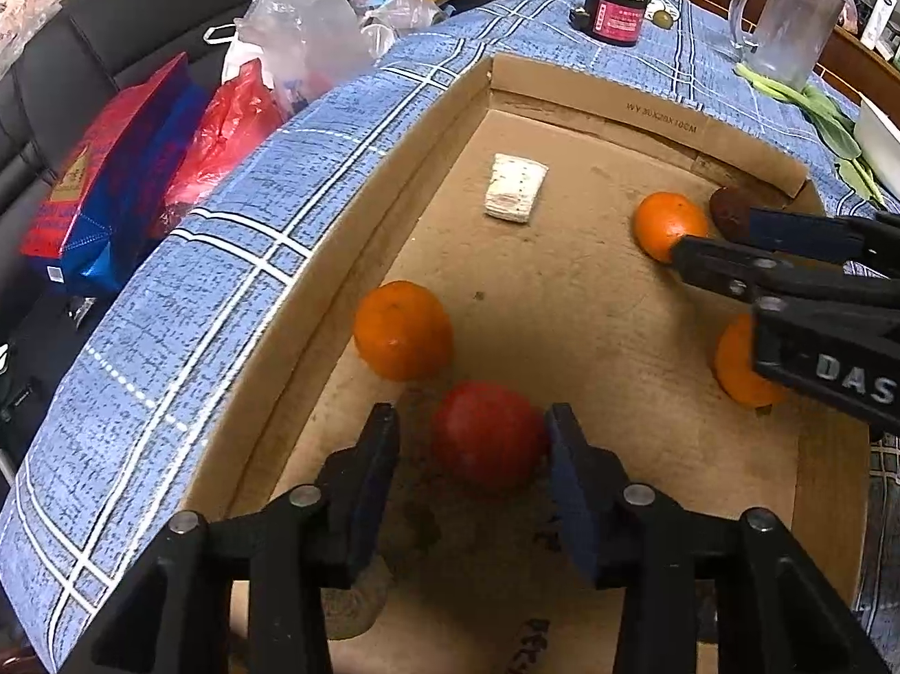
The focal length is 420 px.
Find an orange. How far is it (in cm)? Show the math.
Pixel: (405, 329)
Edges: (399, 280), (406, 382)
Size in the image = √((406 - 399)² + (382 - 280)²) = 102 px
True size ≈ 3.2 cm
Distance from the camera = focal length × true size / size in the image = 420 × 3.2 / 102 = 13.2 cm
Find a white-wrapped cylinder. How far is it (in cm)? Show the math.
Pixel: (516, 187)
Edges: (508, 221), (521, 157)
Size in the image = √((521 - 508)² + (221 - 157)²) = 65 px
True size ≈ 2.7 cm
Distance from the camera = focal length × true size / size in the image = 420 × 2.7 / 65 = 17.4 cm
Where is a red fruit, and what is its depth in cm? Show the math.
Pixel: (488, 435)
Edges: (463, 482), (513, 390)
Size in the image = √((513 - 463)² + (482 - 390)²) = 105 px
True size ≈ 2.9 cm
Distance from the camera = focal length × true size / size in the image = 420 × 2.9 / 105 = 11.6 cm
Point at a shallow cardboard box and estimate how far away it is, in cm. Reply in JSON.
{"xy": [612, 97], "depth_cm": 20.2}
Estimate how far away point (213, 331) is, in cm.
13.7
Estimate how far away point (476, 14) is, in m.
0.303
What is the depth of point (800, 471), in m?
0.127
